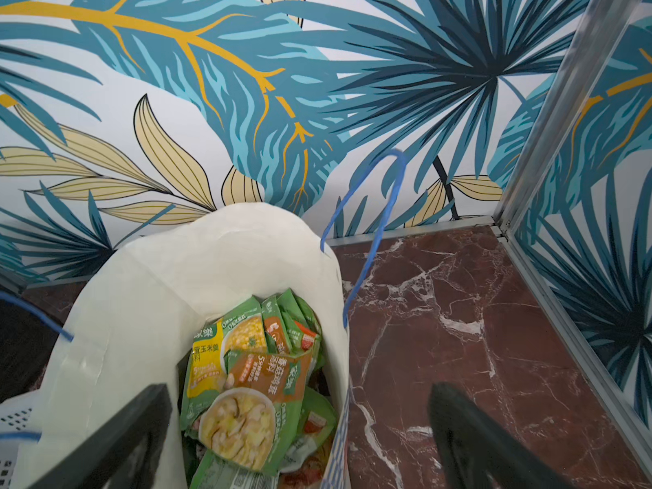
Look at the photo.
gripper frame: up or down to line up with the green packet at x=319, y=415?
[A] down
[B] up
[A]
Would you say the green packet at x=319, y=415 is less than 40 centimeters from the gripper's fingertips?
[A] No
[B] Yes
[B]
